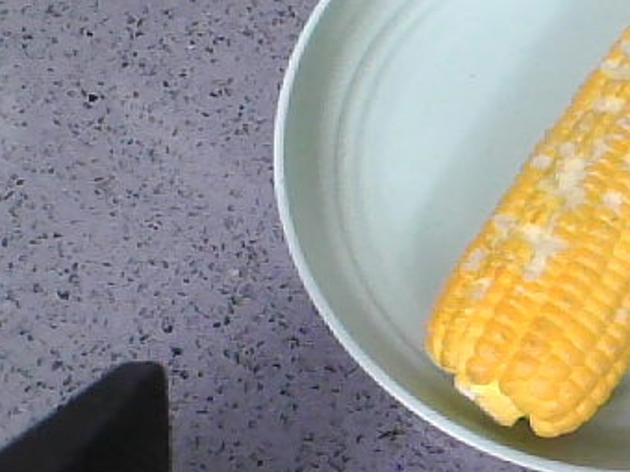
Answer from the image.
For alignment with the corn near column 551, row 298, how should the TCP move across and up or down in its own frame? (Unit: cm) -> 2.5 centimeters to the right, then 3.0 centimeters down.
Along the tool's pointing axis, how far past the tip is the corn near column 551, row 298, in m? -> 0.095 meters.
